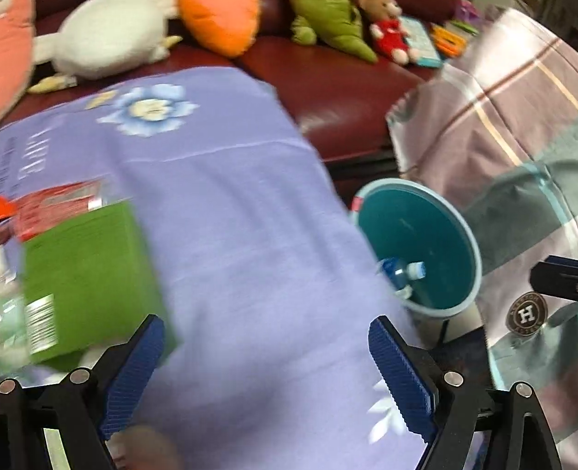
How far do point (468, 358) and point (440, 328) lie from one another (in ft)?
0.623

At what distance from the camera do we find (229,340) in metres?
0.196

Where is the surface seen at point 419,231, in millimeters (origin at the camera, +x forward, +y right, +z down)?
(488, 243, -8)

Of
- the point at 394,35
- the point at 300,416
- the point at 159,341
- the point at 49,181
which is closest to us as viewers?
the point at 159,341

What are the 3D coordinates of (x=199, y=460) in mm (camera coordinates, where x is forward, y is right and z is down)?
(141, -58, 155)

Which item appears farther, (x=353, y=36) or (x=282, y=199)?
(x=353, y=36)

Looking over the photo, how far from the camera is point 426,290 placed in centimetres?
50.1

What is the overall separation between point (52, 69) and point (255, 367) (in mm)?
876

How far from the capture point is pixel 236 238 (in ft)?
0.805

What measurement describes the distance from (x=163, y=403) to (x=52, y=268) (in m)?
0.121

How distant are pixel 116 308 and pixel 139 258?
3.5cm

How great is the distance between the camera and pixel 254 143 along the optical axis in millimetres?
321

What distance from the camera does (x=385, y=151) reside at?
635 millimetres

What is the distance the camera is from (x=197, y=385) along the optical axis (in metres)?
0.173

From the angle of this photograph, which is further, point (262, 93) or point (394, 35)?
point (394, 35)

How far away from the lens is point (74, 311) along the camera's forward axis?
0.413 feet

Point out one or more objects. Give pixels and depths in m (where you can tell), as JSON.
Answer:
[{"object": "purple flowered cloth", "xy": [226, 221], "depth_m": 0.253}, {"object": "dark red sofa", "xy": [342, 92], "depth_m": 0.592}, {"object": "green box", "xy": [88, 286], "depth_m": 0.136}, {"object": "red packet", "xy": [60, 205], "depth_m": 0.173}, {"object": "teal bin", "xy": [420, 254], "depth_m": 0.510}, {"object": "plastic bottle", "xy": [404, 275]}]

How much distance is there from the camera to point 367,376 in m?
0.200
